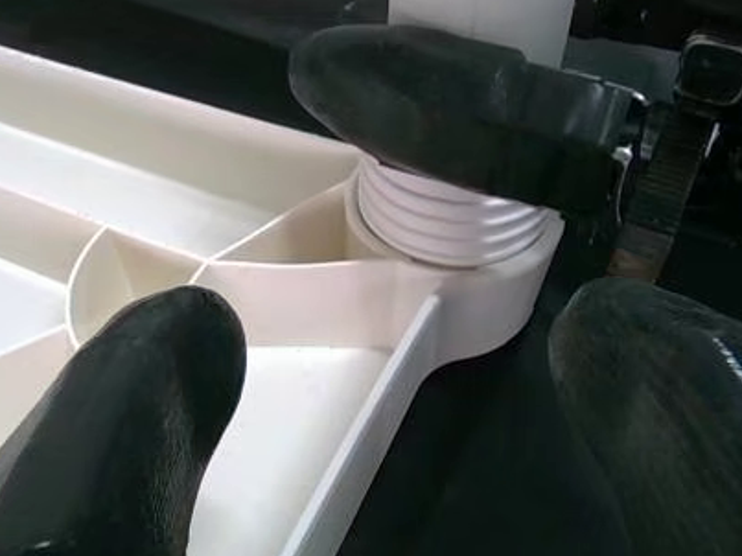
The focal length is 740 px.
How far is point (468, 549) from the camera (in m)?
0.152
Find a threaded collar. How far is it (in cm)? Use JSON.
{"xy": [450, 218], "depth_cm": 15.0}
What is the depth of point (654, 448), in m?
0.076
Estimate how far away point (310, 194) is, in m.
0.199
